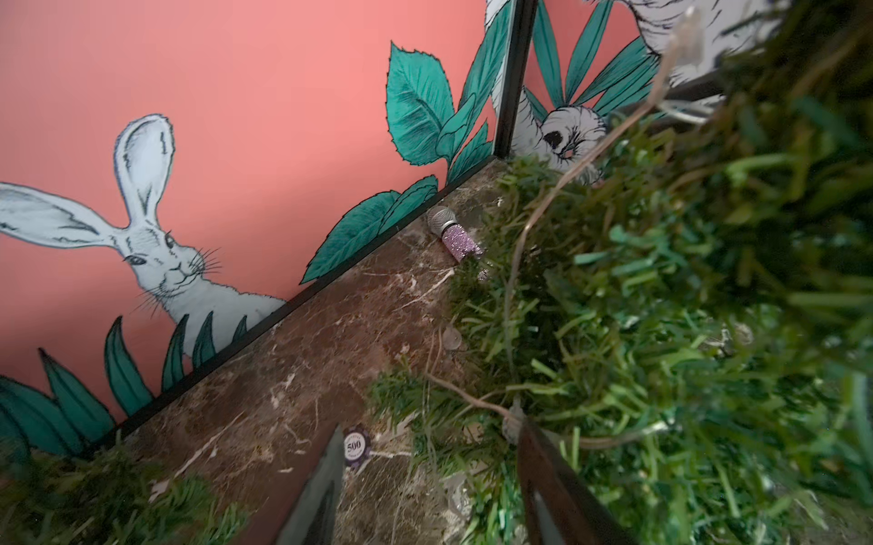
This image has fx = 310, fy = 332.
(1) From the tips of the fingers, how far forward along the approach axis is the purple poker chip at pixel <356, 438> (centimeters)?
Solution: 17.5
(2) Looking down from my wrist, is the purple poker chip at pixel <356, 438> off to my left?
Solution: yes
